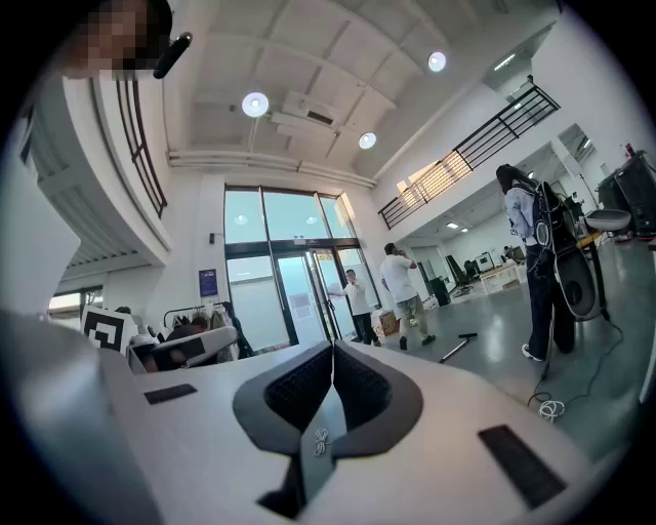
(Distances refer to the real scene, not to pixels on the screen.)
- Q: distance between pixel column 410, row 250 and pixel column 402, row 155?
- 349 cm
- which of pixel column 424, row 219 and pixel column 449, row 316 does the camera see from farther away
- pixel column 424, row 219
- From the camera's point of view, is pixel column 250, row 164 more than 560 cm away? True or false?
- false
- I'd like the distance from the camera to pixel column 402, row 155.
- 427 cm
